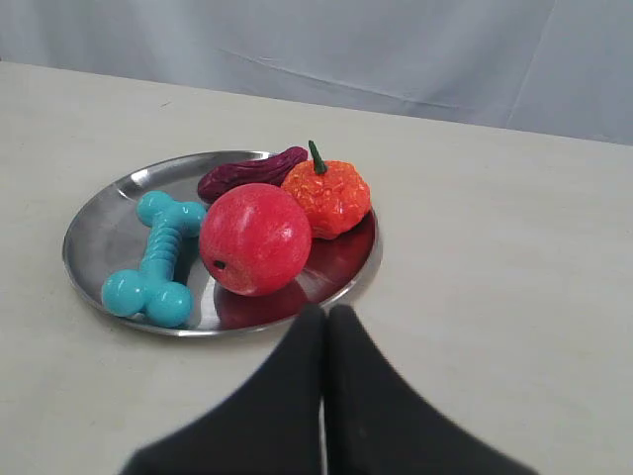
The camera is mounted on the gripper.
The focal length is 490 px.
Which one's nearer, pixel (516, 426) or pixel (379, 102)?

pixel (516, 426)

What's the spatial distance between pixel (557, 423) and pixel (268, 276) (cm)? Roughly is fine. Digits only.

20

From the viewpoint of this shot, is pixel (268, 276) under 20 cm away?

No.

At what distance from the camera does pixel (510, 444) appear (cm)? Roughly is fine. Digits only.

28

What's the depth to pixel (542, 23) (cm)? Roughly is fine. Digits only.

85

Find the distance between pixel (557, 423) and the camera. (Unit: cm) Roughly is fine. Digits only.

29

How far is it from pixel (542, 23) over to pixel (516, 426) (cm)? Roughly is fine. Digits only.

77

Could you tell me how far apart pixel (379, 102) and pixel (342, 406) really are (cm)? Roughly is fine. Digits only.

94

